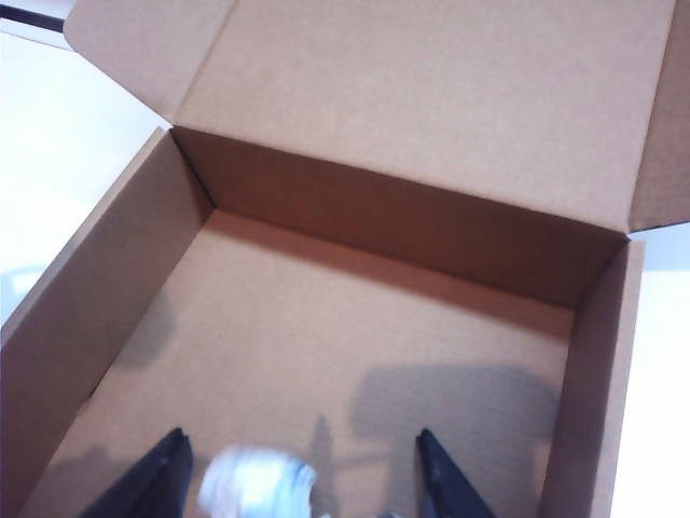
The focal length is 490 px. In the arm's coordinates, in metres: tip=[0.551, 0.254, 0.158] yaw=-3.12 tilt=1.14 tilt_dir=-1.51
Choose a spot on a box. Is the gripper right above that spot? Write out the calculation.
Box: pixel (368, 245)
Going straight down, the gripper lands at: (352, 516)
Error right in the image ~ 0.008 m
Error up in the image ~ 0.117 m
Image right, in the arm's axes = (cos(yaw), sin(yaw)) = (cos(-3.12), sin(-3.12)) = (-1.000, -0.022)
Image up, in the arm's axes = (-sin(yaw), cos(yaw)) = (0.022, -1.000)
Move = error right * image right + error up * image up = 0.008 * (-1.000, -0.022) + 0.117 * (0.022, -1.000) = (-0.005, -0.117) m
Target = tip + move = (0.551, 0.254) + (-0.005, -0.117) = (0.546, 0.137) m
Length of the move = sqrt((-0.005)**2 + (-0.117)**2) = 0.117 m
Lined up (within 0.02 m)? 0.117 >= 0.02, so no
